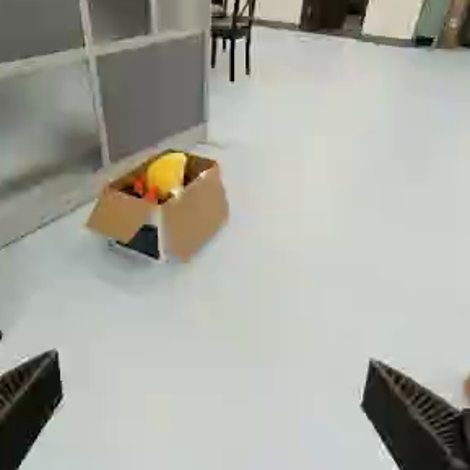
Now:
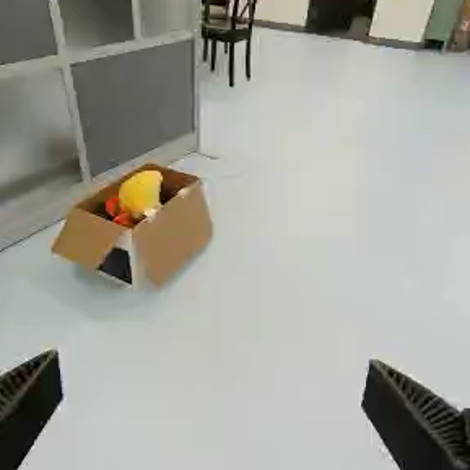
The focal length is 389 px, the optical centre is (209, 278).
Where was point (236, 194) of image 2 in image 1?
[245, 180]
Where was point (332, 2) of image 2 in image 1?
[325, 1]
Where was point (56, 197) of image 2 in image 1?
[82, 181]
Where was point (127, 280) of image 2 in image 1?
[154, 255]
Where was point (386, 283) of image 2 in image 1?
[390, 257]
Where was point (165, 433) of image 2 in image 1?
[200, 384]
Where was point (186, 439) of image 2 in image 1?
[220, 389]
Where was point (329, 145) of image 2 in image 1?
[329, 136]
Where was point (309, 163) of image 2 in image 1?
[312, 152]
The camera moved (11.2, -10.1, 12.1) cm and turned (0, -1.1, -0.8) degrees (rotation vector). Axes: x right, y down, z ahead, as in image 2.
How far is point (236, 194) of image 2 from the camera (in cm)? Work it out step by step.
Same point in image 1: (245, 180)
Lens distortion: small
With the camera's turn undone = (245, 180) rotated by (0, 1.1, 0.8) degrees = (254, 180)
Parallax in x = 254 − 236 = 18 px
Pixels from centre = 254 − 209 = 45 px
Depth = (focal length × move right − pixels from centre × move ahead) / parallax = (389 × 11.2 − 45 × 12.1) / 18 = (4356.8 − 544.5) / 18 = 3812.3 / 18 = 211.8 cm
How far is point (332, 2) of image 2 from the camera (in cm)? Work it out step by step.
Same point in image 1: (325, 1)
Lens distortion: small
With the camera's turn undone = (325, 1) rotated by (0, 1.1, 0.8) degrees = (337, 1)
Parallax in x = 337 − 332 = 5 px, too small to triangulate
Depth ≈ 604.4 cm
